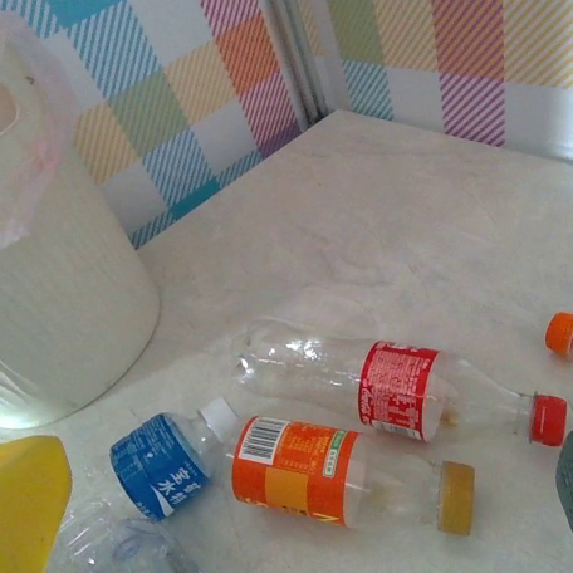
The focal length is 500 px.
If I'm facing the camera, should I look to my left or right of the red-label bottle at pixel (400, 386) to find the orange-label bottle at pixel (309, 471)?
Right.
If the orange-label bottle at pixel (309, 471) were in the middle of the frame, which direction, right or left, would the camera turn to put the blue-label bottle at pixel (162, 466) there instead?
Left.
